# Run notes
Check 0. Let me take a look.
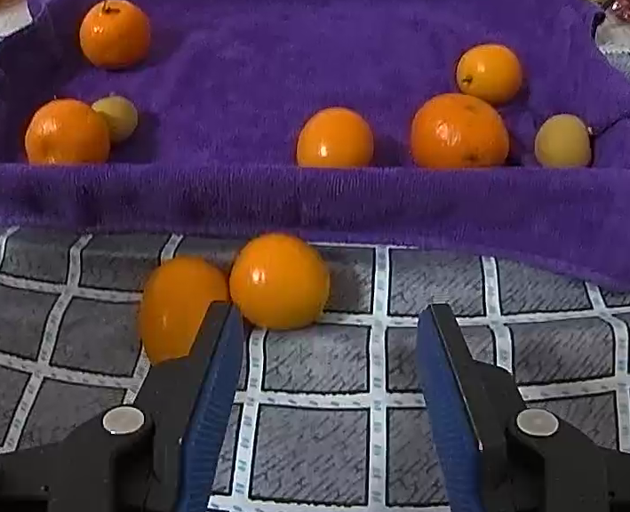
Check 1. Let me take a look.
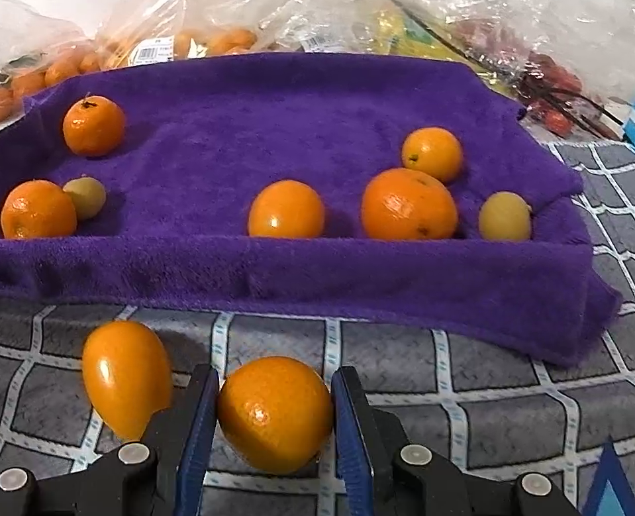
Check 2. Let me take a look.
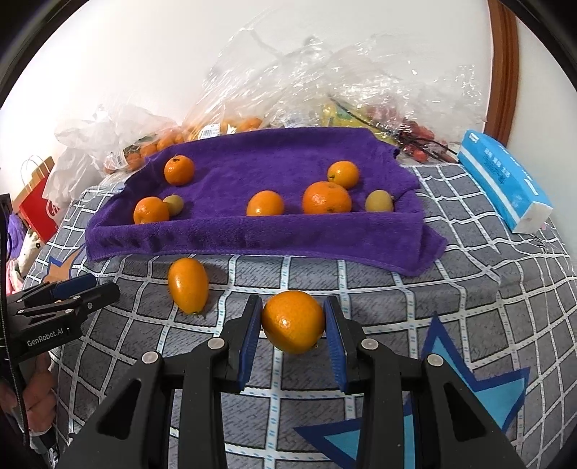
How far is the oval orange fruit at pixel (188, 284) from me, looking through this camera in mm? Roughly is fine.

It's about 140 mm away.

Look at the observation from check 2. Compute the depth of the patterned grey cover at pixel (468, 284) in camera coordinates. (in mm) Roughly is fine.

The camera is 125 mm from the patterned grey cover at pixel (468, 284).

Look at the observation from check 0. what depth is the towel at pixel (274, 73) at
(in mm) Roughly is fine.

Somewhere near 290 mm.

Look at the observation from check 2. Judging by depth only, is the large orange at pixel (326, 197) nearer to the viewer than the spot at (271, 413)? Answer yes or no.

no

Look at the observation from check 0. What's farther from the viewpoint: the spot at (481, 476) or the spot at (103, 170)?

The spot at (103, 170) sits farther back.

